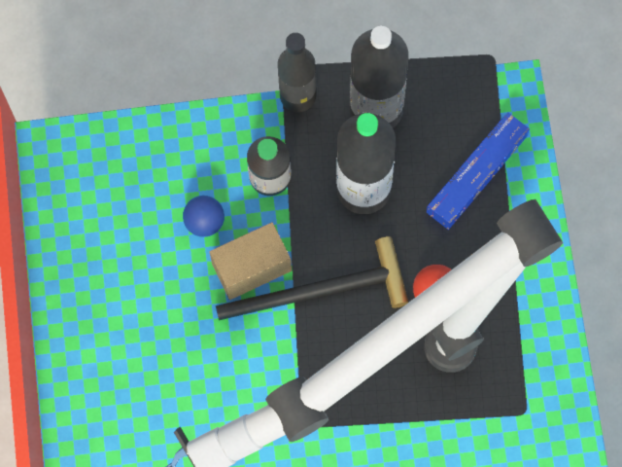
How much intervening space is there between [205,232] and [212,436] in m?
0.451

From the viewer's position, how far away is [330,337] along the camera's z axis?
3.044 m

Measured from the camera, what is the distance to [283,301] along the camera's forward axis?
303.8 centimetres

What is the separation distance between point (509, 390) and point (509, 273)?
40.5cm

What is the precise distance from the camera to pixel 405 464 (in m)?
2.987

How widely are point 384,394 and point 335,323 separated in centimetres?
13.7

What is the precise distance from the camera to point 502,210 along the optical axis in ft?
10.172

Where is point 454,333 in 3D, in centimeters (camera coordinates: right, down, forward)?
(21.4, 14.9, 288.4)

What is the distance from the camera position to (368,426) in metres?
3.004

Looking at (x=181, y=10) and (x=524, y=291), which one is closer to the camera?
(x=524, y=291)

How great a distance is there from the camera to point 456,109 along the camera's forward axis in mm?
3150

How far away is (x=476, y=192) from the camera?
307.7 cm

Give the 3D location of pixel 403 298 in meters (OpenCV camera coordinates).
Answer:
(0.146, 0.102, 3.035)

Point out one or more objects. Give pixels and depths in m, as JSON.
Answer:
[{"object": "hammer", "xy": [328, 287], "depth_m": 3.041}]

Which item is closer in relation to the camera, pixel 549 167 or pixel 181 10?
pixel 549 167

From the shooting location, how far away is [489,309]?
9.166 feet

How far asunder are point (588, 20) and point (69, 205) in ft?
4.117
